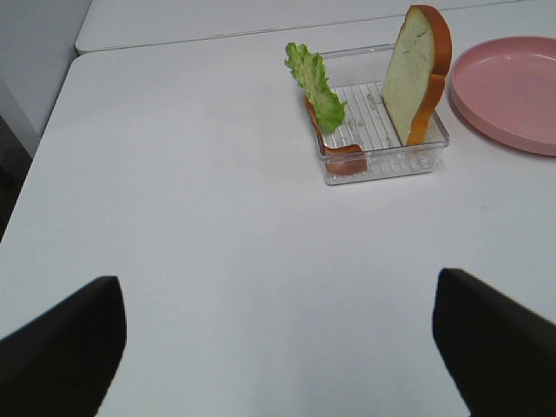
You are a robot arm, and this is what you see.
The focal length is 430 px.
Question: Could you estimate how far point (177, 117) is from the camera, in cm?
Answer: 56.4 centimetres

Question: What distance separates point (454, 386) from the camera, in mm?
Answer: 330 millimetres

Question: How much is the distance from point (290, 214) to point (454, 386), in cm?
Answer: 21.0 centimetres

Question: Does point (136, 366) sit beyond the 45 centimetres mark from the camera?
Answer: No

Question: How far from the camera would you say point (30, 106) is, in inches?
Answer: 22.1 inches

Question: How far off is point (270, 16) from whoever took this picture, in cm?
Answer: 72.1 centimetres

